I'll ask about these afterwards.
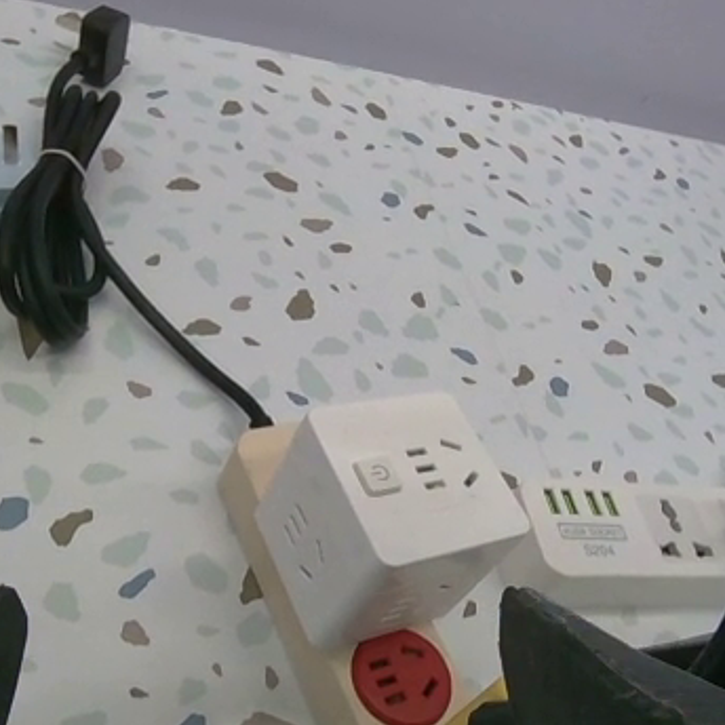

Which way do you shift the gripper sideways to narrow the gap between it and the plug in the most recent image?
left
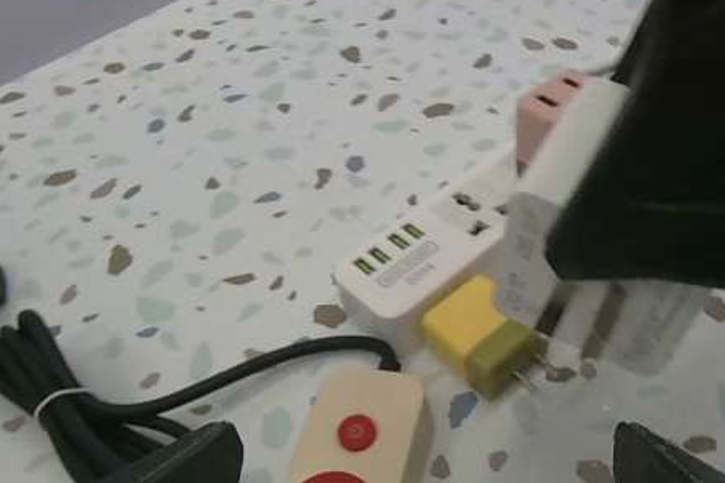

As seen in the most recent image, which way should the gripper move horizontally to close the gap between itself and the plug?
right
